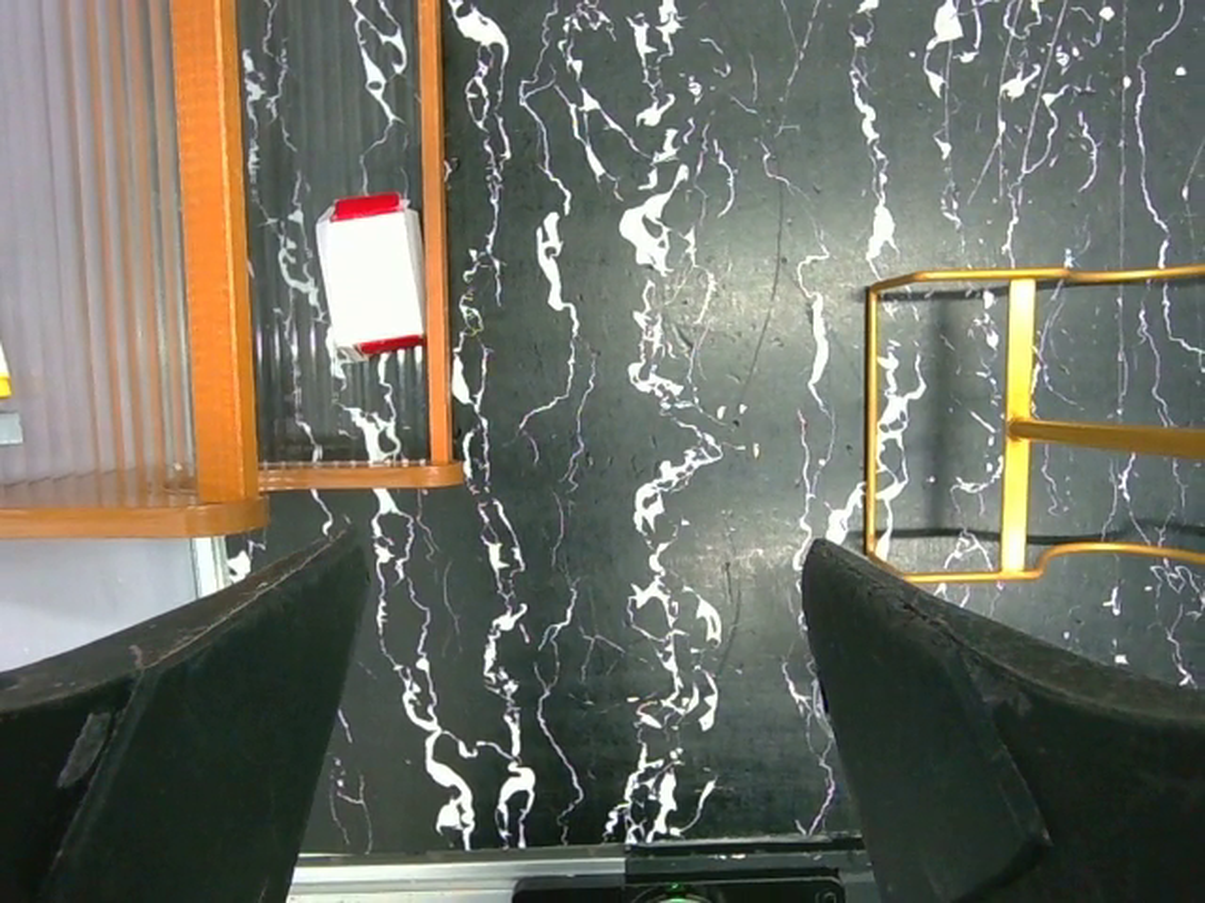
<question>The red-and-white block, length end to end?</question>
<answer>I'd put the red-and-white block at 8.2 centimetres.</answer>
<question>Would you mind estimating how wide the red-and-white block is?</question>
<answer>Around 5.4 centimetres, I'd say.</answer>
